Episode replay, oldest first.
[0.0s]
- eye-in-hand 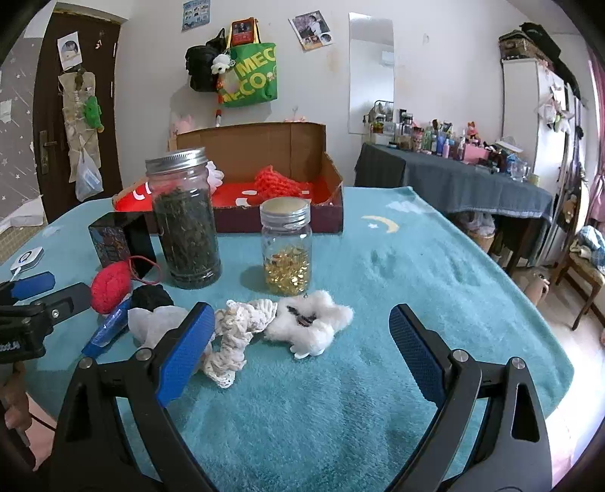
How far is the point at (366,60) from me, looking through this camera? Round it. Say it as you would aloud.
One hundred ten centimetres.
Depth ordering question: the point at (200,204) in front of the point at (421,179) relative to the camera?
Yes.
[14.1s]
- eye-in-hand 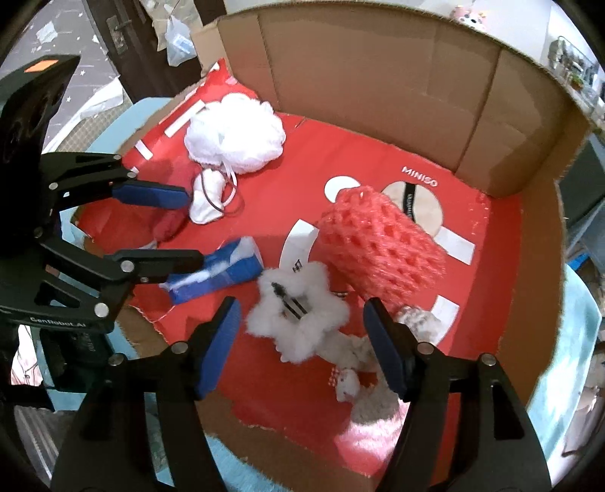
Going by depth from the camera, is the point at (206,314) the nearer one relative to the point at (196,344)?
No.
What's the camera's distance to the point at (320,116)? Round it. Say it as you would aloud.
Twenty-three centimetres.
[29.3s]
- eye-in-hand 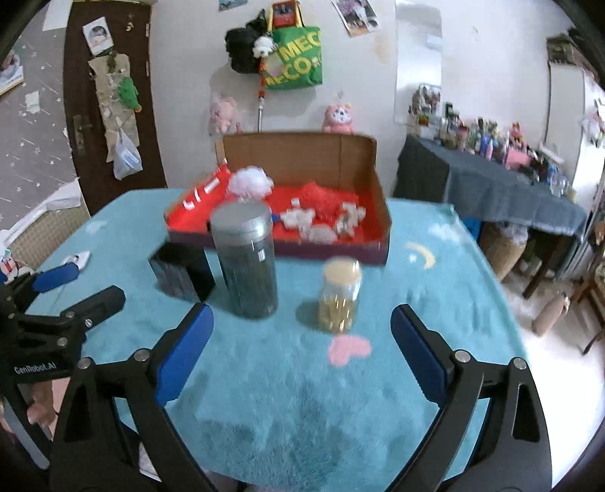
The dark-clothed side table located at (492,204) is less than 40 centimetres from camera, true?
No.
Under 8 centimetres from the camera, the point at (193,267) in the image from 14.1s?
No.
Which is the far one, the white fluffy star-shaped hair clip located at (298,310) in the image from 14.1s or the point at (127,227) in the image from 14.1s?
The point at (127,227) in the image from 14.1s.
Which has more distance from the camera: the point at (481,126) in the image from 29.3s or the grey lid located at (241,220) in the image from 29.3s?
The point at (481,126) in the image from 29.3s.
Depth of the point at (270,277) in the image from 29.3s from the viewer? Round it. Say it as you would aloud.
Twenty-four centimetres.
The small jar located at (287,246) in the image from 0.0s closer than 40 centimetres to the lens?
Yes.
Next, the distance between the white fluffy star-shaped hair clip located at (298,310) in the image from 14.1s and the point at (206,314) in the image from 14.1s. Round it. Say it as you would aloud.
Seven centimetres.
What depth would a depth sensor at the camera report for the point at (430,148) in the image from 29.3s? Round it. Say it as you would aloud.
Ninety-two centimetres.
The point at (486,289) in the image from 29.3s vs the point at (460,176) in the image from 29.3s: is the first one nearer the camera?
Yes.
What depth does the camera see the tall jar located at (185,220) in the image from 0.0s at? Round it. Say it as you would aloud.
Eighteen centimetres.
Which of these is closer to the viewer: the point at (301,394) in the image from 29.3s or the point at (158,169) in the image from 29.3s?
The point at (301,394) in the image from 29.3s.
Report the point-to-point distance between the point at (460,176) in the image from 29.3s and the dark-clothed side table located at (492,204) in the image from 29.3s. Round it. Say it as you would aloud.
Twenty-two centimetres.
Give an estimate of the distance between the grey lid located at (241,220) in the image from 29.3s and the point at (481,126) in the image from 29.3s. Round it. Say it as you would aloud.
One hundred fifty-four centimetres.
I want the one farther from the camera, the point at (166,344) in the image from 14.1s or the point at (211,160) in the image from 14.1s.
The point at (211,160) in the image from 14.1s.
